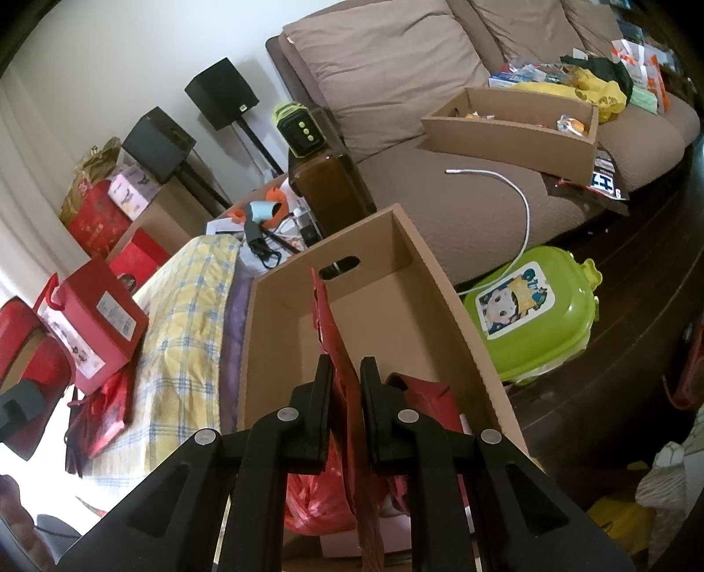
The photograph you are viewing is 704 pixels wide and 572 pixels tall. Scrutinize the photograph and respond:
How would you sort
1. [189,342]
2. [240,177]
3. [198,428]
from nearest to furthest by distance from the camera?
[198,428]
[189,342]
[240,177]

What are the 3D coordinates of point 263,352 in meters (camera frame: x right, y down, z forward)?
(-0.105, 0.078, 0.331)

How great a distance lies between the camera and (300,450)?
6.7 cm

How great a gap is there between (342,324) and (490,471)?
14.28 inches

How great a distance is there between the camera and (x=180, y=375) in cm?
21.2

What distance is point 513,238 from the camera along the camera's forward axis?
391mm

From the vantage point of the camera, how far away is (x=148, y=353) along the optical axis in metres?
0.25

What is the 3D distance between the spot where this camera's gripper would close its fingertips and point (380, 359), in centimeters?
22.4

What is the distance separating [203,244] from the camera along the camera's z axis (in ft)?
1.18

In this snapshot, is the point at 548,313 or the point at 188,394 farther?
the point at 548,313

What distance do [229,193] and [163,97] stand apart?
0.56 meters

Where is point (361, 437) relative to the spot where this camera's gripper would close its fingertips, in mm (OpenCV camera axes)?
(5, 15, -42)

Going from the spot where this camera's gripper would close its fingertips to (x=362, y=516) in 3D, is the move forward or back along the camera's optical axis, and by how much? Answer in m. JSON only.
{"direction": "back", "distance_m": 0.059}

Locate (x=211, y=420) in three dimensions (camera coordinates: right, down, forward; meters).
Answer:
(-0.122, 0.118, 0.207)

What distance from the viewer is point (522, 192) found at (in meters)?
0.38

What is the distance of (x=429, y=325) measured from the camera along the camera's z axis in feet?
1.10

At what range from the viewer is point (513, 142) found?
0.37 meters

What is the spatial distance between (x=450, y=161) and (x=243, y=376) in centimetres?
54.5

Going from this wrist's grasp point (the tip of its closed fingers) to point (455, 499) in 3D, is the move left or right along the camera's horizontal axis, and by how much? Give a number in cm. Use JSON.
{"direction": "right", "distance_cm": 2.3}

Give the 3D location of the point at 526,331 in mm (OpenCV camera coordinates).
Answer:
(290, 63, 361)

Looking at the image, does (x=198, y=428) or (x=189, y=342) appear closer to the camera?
(x=198, y=428)

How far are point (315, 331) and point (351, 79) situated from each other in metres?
0.65

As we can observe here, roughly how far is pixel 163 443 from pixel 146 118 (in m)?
0.87

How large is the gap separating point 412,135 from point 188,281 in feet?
2.11

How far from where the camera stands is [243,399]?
26.1 cm

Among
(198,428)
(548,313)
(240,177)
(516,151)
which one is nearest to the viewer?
(198,428)

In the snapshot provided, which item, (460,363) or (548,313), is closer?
(460,363)
